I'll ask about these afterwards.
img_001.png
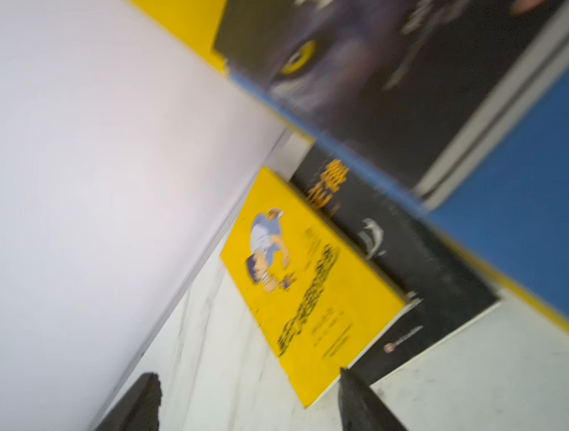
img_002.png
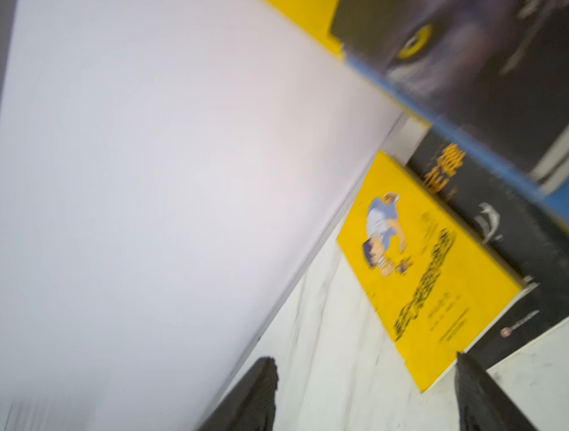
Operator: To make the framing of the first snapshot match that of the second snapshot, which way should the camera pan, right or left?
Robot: Left
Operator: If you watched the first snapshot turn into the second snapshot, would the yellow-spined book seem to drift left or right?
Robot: Right
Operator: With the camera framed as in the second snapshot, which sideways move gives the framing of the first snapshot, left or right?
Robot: Right
